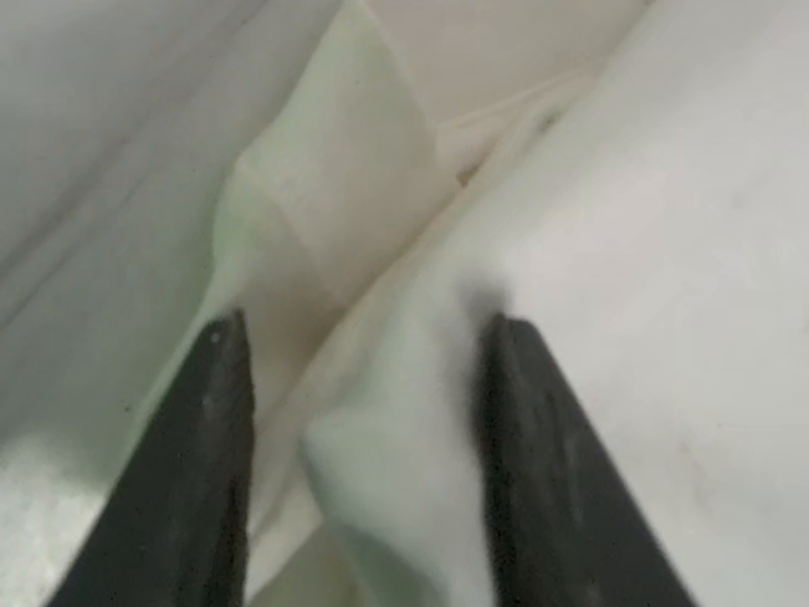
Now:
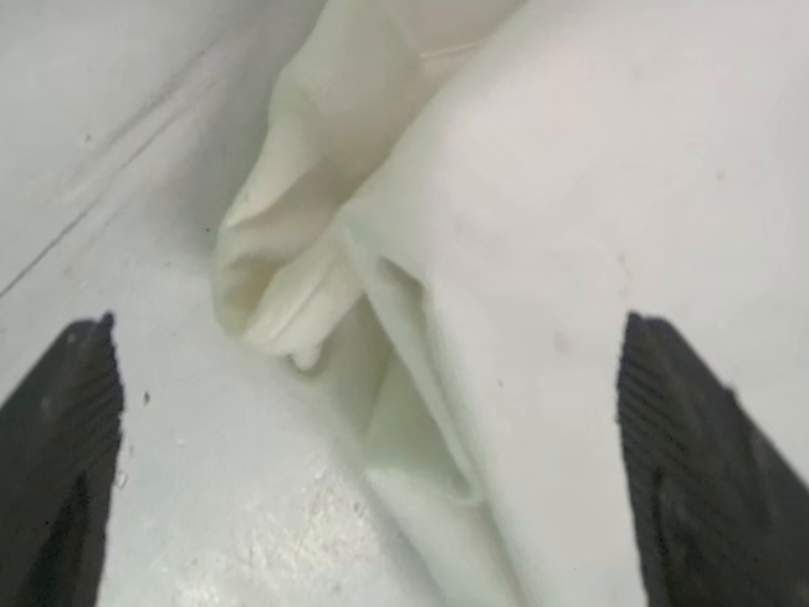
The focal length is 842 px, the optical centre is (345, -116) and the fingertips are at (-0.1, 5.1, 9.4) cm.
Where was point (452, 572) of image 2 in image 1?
out of view
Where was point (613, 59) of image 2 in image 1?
[708, 175]
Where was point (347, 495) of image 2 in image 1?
out of view
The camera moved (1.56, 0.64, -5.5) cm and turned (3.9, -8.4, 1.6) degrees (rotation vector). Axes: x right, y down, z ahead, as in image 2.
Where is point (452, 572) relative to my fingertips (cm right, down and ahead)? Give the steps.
Match in image 1: out of view, so can't triangulate
Depth ≈ 16.2 cm
Right of the camera ≈ 2.0 cm
Down from the camera ≈ 12.4 cm
Offset = (right, down, depth) - fingertips = (2.0, 12.4, 16.2) - (-0.1, 5.1, 9.4) = (2.1, 7.3, 6.8) cm
Between the fingers? no
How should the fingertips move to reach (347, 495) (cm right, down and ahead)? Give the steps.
Match in image 1: out of view, so can't triangulate
Depth ≈ 16.4 cm
Right of the camera ≈ 0.0 cm
Down from the camera ≈ 11.2 cm
Offset = (right, down, depth) - fingertips = (0.0, 11.2, 16.4) - (-0.1, 5.1, 9.4) = (0.1, 6.1, 7.0) cm
Between the fingers? no
